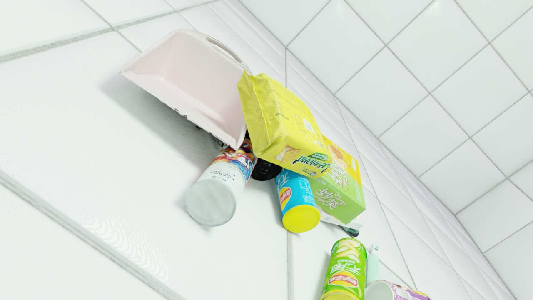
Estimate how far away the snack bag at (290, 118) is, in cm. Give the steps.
Edges: (260, 73), (305, 176)
True size parallel to the image plane ≈ 21.5 cm
Size in the image = √((305 - 260)² + (176 - 73)²) = 112 px
Focal length ≈ 380 px
Distance = focal length × true size / size in the image = 380 × 21.5 / 112 = 72.9 cm
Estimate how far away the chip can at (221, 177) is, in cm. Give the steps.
Edges: (251, 144), (190, 216)
True size parallel to the image plane ≈ 15.2 cm
Size in the image = √((251 - 190)² + (216 - 144)²) = 94 px
Distance = focal length × true size / size in the image = 380 × 15.2 / 94 = 61.4 cm
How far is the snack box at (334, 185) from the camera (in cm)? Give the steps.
Edges: (322, 135), (346, 224)
True size parallel to the image plane ≈ 22.3 cm
Size in the image = √((346 - 322)² + (224 - 135)²) = 92 px
Distance = focal length × true size / size in the image = 380 × 22.3 / 92 = 92.1 cm
